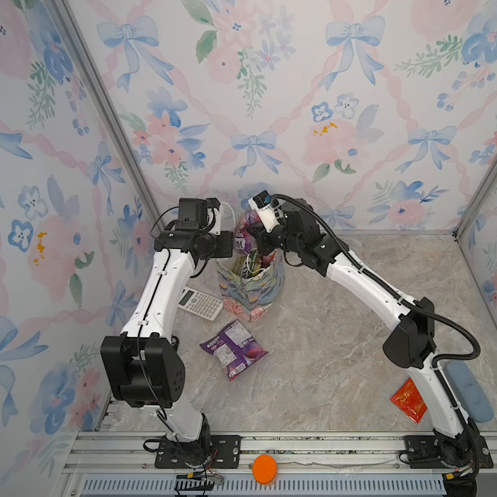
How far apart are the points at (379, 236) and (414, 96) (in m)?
0.505
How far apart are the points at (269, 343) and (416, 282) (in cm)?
55.5
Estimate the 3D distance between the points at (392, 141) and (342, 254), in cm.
55.1
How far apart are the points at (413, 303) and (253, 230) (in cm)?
43.4
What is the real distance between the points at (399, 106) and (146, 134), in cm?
76.5
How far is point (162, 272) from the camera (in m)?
0.529
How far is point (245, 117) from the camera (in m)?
0.924
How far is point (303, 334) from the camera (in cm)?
95.7
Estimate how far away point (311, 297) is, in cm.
104.3
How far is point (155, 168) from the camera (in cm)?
104.3
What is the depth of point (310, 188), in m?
1.118
